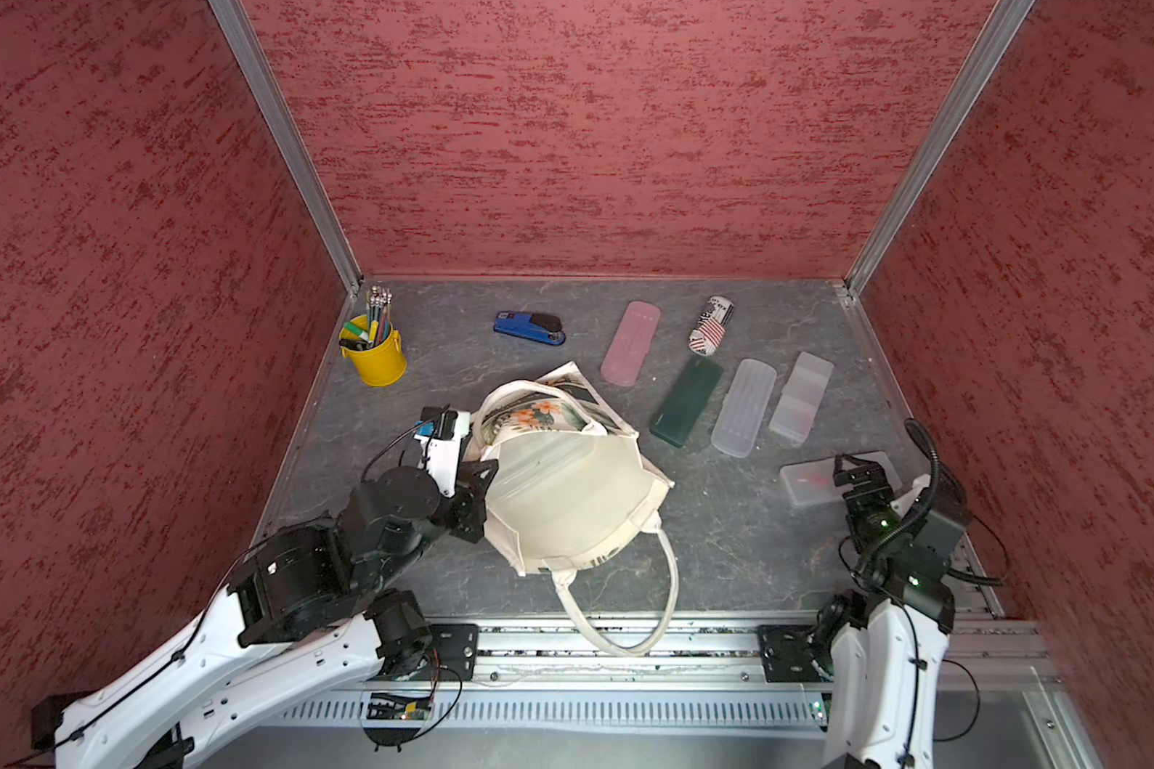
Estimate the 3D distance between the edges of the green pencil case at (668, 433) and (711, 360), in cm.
18.4
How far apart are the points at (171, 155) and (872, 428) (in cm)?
122.2
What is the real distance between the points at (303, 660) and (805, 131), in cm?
110.4
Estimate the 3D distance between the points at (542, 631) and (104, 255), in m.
0.757
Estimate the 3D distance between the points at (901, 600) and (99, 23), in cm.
111.7
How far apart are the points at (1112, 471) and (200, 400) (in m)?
1.243
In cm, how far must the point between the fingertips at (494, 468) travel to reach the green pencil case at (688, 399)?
48.9
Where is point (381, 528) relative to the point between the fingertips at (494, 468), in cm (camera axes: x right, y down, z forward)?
-6.0, -0.6, -21.8
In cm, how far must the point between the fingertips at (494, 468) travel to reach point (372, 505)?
23.6
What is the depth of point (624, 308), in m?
1.161
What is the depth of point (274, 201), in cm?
95.9
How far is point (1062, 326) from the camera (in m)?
0.738
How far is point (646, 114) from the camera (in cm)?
94.1
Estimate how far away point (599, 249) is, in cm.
119.5
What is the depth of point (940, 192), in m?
0.991
